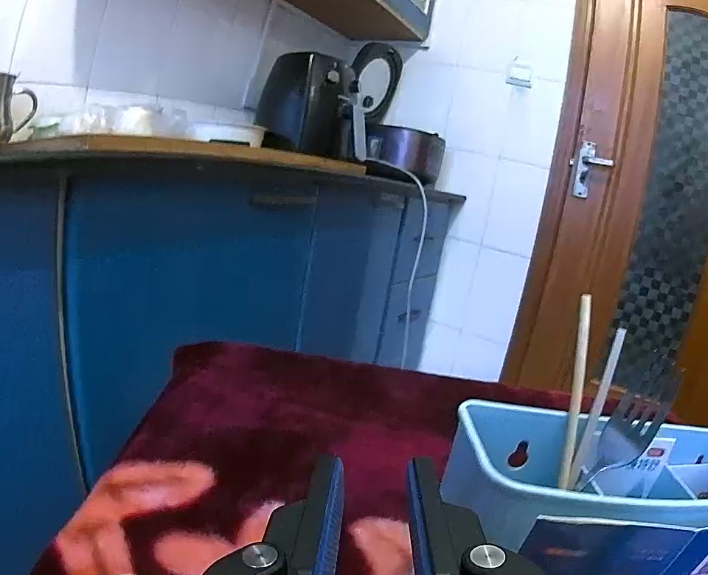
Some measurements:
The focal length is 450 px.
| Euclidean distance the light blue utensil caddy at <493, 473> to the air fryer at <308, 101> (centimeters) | 101.1 |
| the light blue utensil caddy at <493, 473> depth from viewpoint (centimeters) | 13.0 |
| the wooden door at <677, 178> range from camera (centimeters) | 108.8 |
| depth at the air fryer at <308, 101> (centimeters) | 99.8 |
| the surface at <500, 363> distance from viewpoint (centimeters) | 145.0 |
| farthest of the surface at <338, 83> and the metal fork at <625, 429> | surface at <338, 83> |
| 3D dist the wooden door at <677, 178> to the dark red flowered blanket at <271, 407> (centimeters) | 133.7 |
